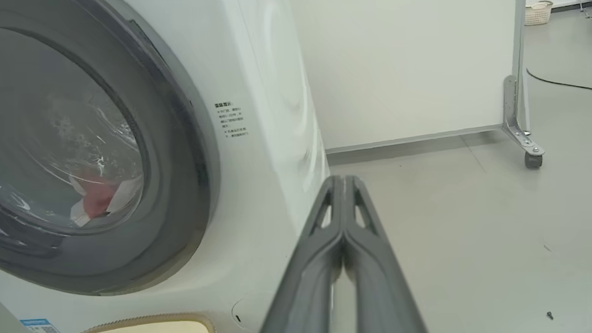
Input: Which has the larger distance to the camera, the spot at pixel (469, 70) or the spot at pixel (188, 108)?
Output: The spot at pixel (469, 70)
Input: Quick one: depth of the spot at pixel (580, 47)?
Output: 162.6 cm
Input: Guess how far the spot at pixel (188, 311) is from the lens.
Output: 58.2 cm
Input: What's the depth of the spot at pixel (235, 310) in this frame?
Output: 57.4 cm
